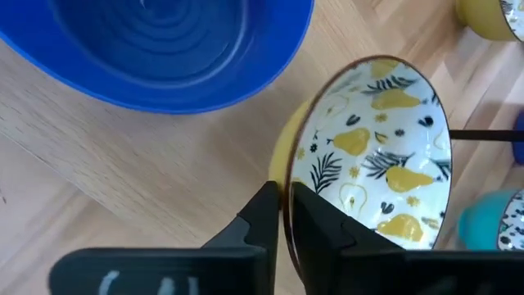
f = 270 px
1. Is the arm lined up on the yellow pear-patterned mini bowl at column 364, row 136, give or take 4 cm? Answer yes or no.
No
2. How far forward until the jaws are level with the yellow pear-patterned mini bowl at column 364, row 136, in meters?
~0.071 m
